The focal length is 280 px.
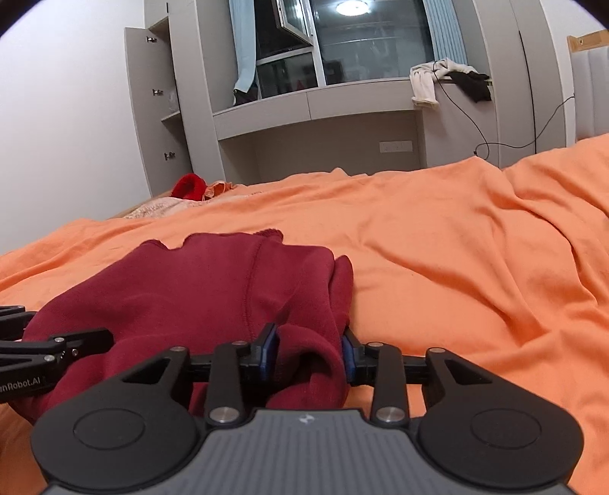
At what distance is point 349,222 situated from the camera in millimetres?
366

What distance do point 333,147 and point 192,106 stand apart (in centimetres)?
113.2

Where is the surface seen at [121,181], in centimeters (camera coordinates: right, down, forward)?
(-132.6, -61.1, 161.7)

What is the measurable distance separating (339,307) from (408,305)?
0.09 meters

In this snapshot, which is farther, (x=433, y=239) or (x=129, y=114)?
(x=129, y=114)

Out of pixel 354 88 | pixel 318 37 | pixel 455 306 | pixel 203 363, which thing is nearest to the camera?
pixel 203 363

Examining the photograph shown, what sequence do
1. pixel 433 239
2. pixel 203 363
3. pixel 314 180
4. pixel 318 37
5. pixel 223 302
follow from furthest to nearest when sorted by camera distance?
pixel 318 37 > pixel 314 180 > pixel 433 239 > pixel 223 302 > pixel 203 363

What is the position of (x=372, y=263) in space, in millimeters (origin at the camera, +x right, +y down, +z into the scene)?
(61, -4, 267)

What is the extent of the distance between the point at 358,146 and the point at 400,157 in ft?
1.10

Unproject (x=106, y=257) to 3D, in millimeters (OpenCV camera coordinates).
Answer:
(-395, -19, 449)

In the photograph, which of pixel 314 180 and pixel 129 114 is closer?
pixel 314 180

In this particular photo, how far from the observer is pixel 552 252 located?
0.623 feet

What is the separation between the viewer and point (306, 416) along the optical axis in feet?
0.20

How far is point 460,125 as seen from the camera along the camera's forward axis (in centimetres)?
130.8

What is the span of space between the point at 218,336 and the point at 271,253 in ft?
0.26

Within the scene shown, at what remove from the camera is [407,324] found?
190 mm

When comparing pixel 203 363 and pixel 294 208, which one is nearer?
pixel 203 363

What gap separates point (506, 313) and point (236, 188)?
50.25 inches

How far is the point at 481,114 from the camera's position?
4.045ft

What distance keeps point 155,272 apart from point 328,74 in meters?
2.54

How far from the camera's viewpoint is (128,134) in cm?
159.1

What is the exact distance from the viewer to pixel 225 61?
1727 mm

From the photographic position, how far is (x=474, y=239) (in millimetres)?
246
